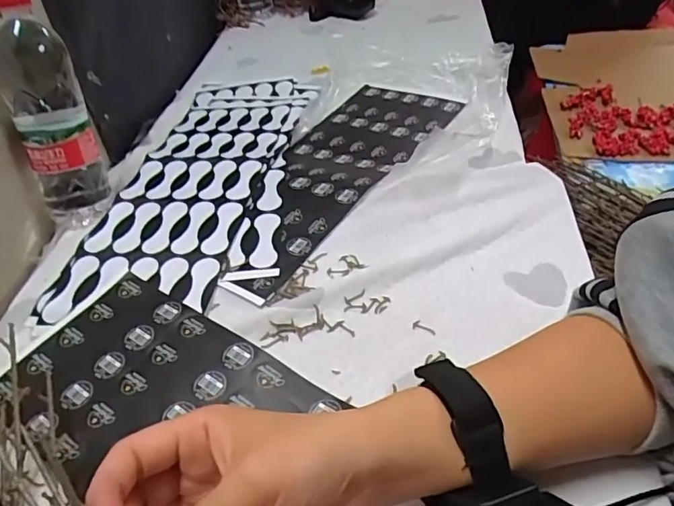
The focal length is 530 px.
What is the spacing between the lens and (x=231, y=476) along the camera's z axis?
0.736ft

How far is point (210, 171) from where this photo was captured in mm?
576

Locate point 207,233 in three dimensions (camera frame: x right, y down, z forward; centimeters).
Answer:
(-12.3, -1.9, 50.2)

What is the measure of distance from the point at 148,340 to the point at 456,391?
0.246 meters

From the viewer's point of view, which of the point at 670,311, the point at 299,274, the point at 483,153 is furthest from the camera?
the point at 483,153

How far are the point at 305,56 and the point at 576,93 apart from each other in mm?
542

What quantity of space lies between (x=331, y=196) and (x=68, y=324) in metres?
0.258

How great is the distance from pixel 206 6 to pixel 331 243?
68.1 centimetres

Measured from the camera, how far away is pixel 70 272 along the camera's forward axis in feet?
1.575

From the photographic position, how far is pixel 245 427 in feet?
0.810

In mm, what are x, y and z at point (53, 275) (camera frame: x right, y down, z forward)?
(-258, 21, 480)

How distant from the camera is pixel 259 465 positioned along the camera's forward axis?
225mm

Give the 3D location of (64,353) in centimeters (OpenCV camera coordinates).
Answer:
(-21.2, 7.8, 40.9)

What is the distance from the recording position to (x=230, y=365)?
383mm

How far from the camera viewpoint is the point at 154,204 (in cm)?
53.3

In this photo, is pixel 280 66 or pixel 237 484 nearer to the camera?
pixel 237 484

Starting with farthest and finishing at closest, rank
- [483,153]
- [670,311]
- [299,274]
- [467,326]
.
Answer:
[483,153] → [299,274] → [467,326] → [670,311]

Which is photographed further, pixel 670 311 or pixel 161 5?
pixel 161 5

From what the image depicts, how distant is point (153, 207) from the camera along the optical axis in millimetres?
531

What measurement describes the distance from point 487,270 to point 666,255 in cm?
17.2

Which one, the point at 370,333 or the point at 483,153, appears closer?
the point at 370,333

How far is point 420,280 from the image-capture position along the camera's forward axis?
0.433m

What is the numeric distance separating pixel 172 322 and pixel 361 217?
195mm
